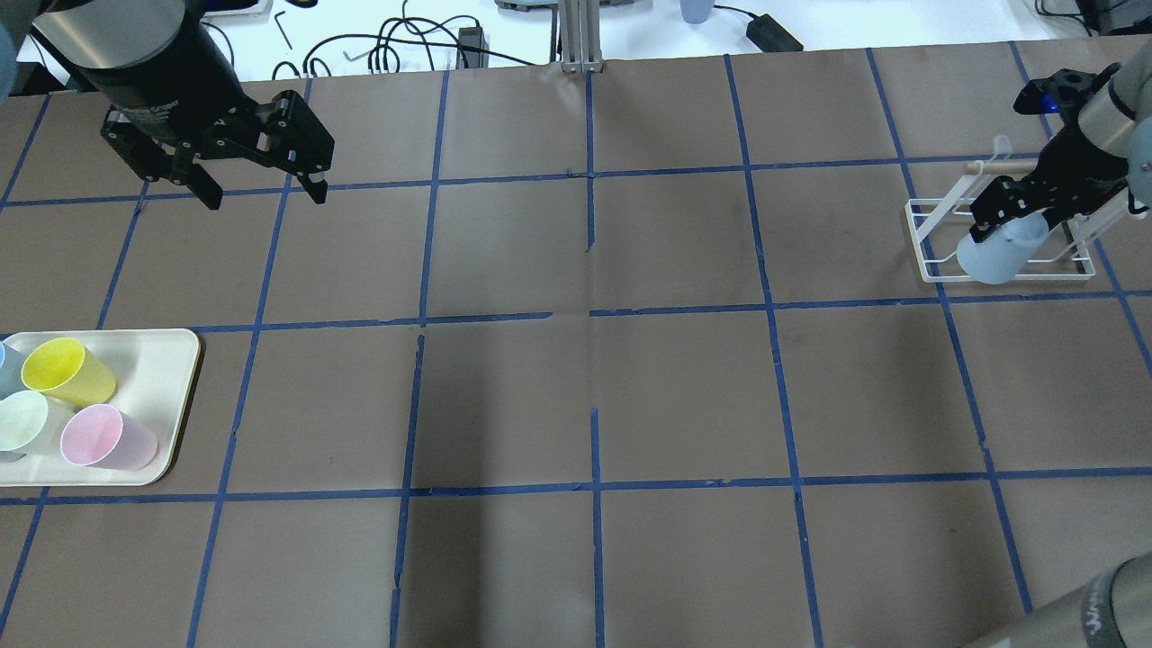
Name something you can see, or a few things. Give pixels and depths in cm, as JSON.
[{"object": "cream plastic tray", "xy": [153, 370], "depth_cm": 87.8}, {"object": "black allen key", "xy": [275, 18], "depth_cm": 128.9}, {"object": "pink plastic cup", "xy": [103, 437], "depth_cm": 80.8}, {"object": "pale green plastic cup", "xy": [29, 420], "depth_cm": 81.5}, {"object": "blue cup on desk", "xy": [696, 12], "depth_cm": 118.8}, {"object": "black cable bundle", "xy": [396, 31], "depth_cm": 123.0}]
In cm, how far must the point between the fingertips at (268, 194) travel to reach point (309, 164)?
7.2
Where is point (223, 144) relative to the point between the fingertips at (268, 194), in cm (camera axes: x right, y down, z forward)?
1.1, -1.8, -8.7
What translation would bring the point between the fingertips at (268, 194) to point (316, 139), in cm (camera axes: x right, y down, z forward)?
7.0, -2.6, -7.0
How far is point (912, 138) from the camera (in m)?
0.982
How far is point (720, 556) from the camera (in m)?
0.745
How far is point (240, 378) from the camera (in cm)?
87.1
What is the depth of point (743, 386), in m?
0.829
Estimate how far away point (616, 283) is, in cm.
90.1
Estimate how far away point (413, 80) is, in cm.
109.0
